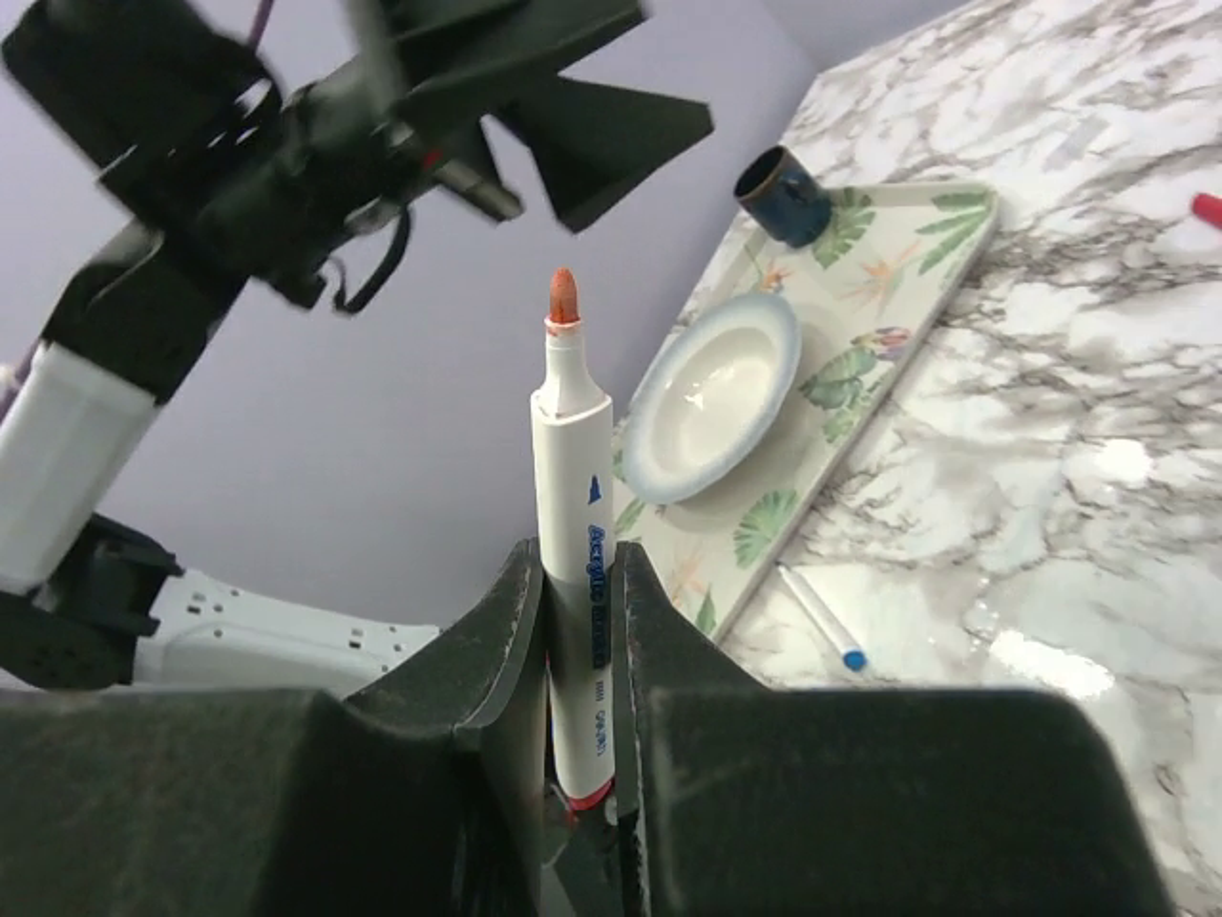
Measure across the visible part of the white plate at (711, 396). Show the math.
Real span ≈ 20.5 cm
Edge pixels: (627, 481), (793, 315)
Apparent span = √((793 − 627)² + (481 − 315)²) = 235 px
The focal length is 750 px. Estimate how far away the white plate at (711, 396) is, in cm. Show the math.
Depth = focal length × real span / apparent span = 750 × 20.5 / 235 = 65.4 cm
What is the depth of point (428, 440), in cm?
80.9
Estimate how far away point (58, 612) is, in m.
0.42
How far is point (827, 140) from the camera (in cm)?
80.7
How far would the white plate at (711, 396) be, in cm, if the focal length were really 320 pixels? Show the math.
Depth = focal length × real span / apparent span = 320 × 20.5 / 235 = 27.9 cm
